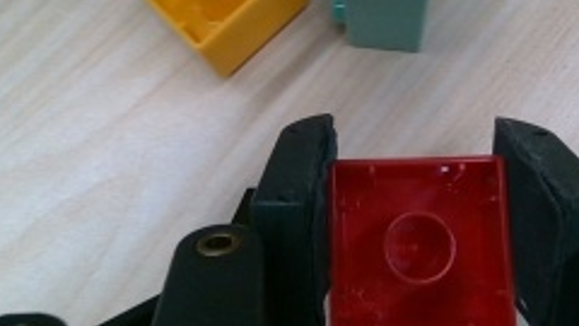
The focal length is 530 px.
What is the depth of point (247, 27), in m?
0.12
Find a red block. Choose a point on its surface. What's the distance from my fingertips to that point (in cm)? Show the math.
Where the fingertips would meet: pixel (413, 170), depth ~ 11.4 cm
Red block: pixel (420, 274), depth ~ 8.7 cm
Ahead = object depth - fingertip depth = 8.7 - 11.4 = -2.7 cm
Right of the fingertips ~ -0.1 cm
Down from the fingertips ~ 1.5 cm
Distance = sqrt(ahead**2 + right**2 + down**2) = sqrt((-2.7)**2 + (-0.1)**2 + 1.5**2) = 3.1 cm
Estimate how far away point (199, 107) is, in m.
0.14
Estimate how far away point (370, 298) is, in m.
0.09
